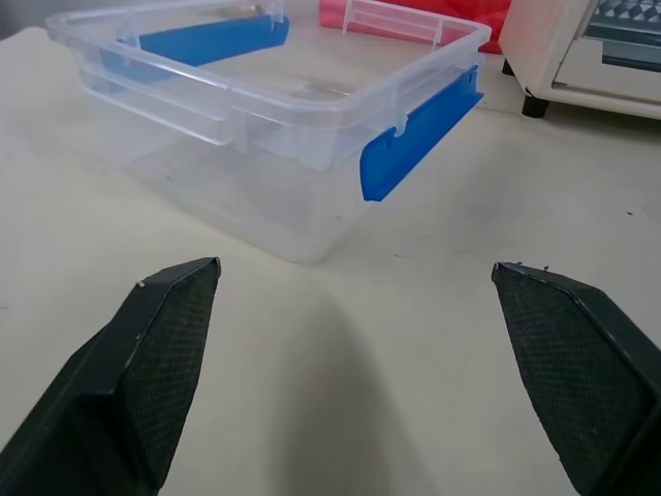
Between the spot at (438,225) and the spot at (616,61), the lens is nearest to the spot at (438,225).
Of the spot at (577,399) and the spot at (140,183), the more remote from the camera is the spot at (140,183).
The estimated depth of the spot at (263,417) from the camera is 4.7in.
The photo places the spot at (405,381) at a depth of 5.3in.
The camera sees the spot at (177,439) at a depth of 2.9in.
The segment joining the spot at (177,439) and the spot at (438,225) has a length of 6.3in.
